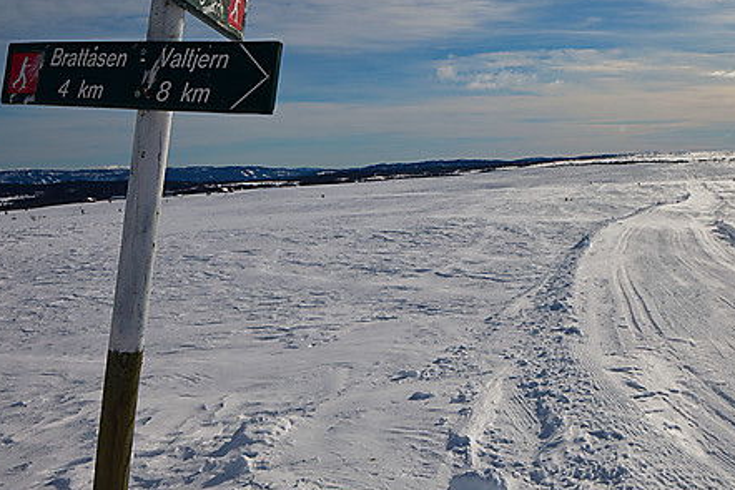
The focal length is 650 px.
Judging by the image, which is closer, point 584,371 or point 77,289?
point 584,371

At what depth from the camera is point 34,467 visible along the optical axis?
535cm

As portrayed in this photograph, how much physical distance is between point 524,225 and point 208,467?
14663mm

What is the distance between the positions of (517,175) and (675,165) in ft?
83.8

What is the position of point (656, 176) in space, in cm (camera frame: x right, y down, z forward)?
(1955, -462, 4131)

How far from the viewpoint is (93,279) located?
13.0 m

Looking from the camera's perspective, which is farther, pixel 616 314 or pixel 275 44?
pixel 616 314

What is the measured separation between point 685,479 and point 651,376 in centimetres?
204

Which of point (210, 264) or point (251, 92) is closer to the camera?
point (251, 92)

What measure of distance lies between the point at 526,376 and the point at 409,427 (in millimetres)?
1556

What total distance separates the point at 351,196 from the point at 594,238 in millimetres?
18985

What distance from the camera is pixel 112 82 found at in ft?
8.48

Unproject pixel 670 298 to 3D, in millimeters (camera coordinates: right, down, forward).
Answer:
(4515, 791, 8999)

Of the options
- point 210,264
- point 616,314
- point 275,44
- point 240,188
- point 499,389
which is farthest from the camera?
point 240,188

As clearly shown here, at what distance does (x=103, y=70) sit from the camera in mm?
2611

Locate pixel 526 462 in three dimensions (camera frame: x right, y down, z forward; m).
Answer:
(1.19, 1.62, 4.64)

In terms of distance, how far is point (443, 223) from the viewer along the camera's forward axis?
63.0 ft

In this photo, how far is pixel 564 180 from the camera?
4049cm

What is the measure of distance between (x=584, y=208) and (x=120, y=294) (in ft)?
70.9

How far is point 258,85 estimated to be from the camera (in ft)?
7.68

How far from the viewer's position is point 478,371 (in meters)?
6.73

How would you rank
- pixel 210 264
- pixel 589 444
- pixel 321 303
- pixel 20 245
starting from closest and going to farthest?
pixel 589 444
pixel 321 303
pixel 210 264
pixel 20 245

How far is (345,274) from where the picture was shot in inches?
493
